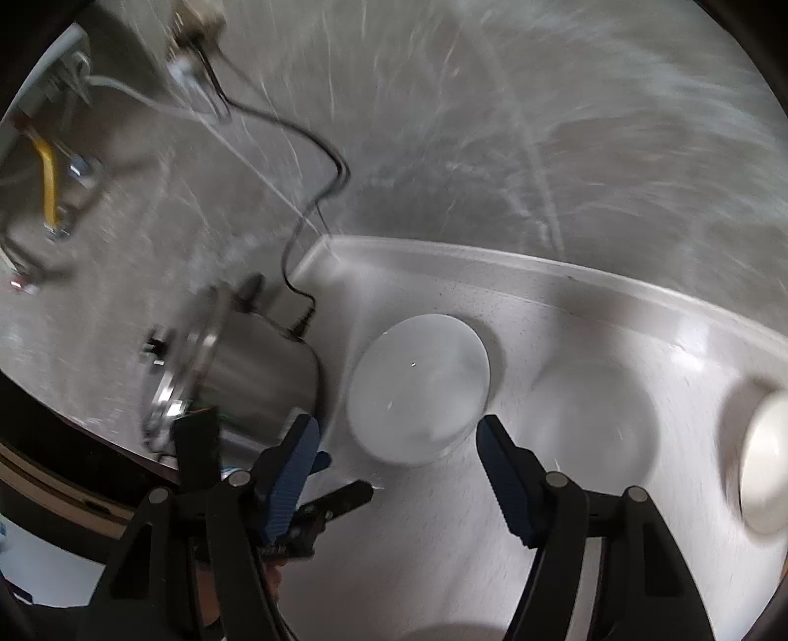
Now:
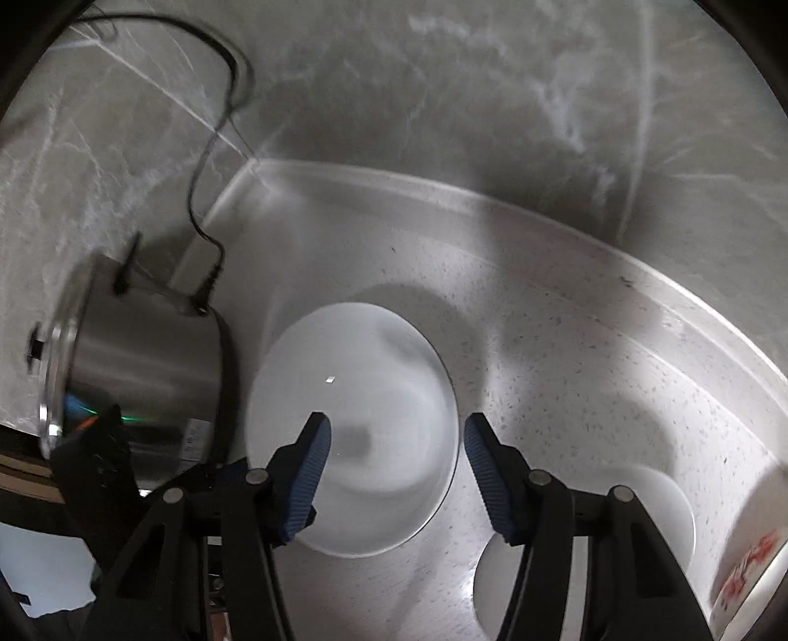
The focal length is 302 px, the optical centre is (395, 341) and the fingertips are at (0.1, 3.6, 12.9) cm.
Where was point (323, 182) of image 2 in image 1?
[386, 251]
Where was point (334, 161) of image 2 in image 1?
[396, 237]
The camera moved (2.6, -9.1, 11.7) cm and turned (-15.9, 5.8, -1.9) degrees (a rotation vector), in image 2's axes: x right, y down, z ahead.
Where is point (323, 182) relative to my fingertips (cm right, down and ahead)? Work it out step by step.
Match in image 1: (386, 251)
Lens distortion: too large to triangulate
Depth by eye ≈ 26.0 cm
Right of the camera ≈ -7.0 cm
Down from the camera ≈ -15.6 cm
From the fingertips = (right, down, depth) - fingertips = (-7.0, -15.6, 26.0) - (0.1, 3.6, 12.9) = (-7.1, -19.2, 13.1) cm
If I closed now, would that point be between the fingertips? no
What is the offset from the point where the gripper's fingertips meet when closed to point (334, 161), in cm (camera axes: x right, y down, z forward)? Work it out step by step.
Match in image 1: (396, 237)
Lens distortion: too large to triangulate
Depth by eye ≈ 23.2 cm
Right of the camera ≈ -5.4 cm
Down from the camera ≈ -16.1 cm
From the fingertips = (right, down, depth) - fingertips = (-5.4, -16.1, 23.2) - (0.1, 3.6, 12.9) = (-5.5, -19.7, 10.3) cm
If I closed now, would that point be between the fingertips? no
